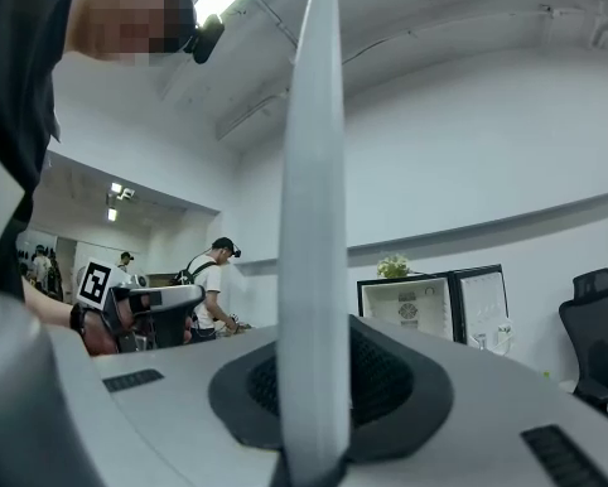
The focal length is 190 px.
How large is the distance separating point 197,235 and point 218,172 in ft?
4.36

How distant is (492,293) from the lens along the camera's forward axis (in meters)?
0.58

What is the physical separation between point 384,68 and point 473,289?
76.53 inches

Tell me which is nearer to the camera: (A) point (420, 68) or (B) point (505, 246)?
(B) point (505, 246)

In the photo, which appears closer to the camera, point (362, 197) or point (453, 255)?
point (453, 255)

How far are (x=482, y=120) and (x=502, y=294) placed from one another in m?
1.20

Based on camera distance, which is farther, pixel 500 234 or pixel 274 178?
pixel 274 178

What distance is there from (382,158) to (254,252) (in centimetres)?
156.7

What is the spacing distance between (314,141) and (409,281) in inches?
31.00

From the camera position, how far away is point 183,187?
191.8 cm

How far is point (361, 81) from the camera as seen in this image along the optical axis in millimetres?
1433

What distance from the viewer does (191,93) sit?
1.70m

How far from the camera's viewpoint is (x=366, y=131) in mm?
1432

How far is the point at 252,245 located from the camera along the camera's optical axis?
209.3 centimetres

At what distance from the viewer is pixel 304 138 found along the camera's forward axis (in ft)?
0.24

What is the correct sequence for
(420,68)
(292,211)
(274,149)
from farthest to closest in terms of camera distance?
(274,149) → (420,68) → (292,211)

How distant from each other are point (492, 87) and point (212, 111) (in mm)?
2937

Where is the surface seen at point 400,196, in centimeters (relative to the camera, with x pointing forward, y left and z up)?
(120.3, -67.5, 33.2)

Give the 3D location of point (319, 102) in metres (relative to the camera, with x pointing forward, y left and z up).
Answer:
(0.074, -0.005, 0.064)

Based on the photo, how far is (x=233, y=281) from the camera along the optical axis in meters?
2.25

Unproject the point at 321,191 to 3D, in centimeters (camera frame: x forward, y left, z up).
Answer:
(7.1, -0.6, 2.0)

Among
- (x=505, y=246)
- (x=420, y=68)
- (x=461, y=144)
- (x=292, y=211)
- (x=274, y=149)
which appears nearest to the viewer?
(x=292, y=211)

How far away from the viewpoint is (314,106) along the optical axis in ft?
0.24
